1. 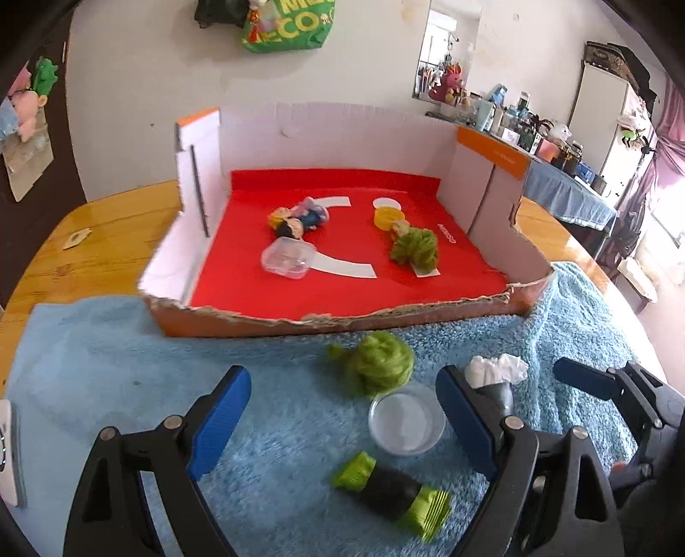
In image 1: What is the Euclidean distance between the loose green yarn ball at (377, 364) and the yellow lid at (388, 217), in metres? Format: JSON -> {"value_m": 0.176}
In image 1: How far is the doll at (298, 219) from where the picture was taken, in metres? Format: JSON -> {"value_m": 0.216}
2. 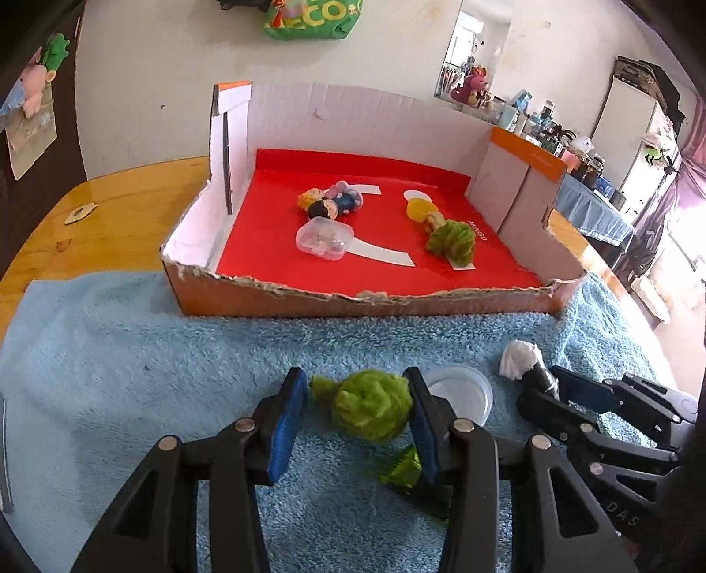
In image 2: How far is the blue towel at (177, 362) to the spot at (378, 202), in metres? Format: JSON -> {"value_m": 0.220}
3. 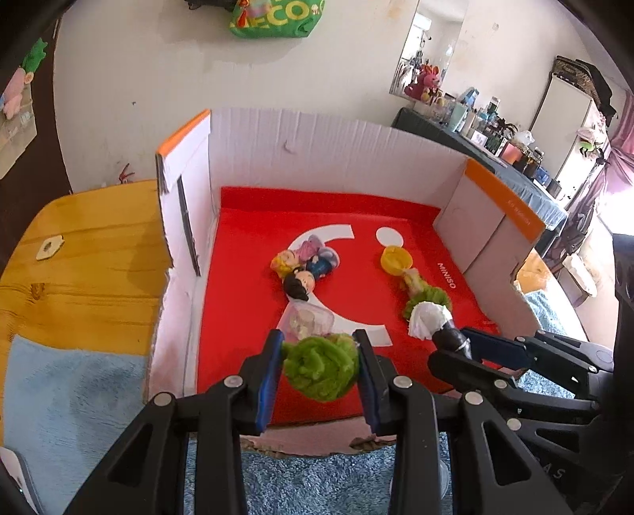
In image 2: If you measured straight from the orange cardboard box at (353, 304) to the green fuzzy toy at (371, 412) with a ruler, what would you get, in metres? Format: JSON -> {"value_m": 0.048}
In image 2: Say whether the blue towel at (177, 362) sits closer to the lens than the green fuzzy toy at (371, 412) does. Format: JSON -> {"value": false}
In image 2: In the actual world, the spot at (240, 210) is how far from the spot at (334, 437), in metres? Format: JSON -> {"value_m": 0.193}
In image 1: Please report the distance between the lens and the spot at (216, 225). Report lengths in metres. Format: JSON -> {"value_m": 0.226}
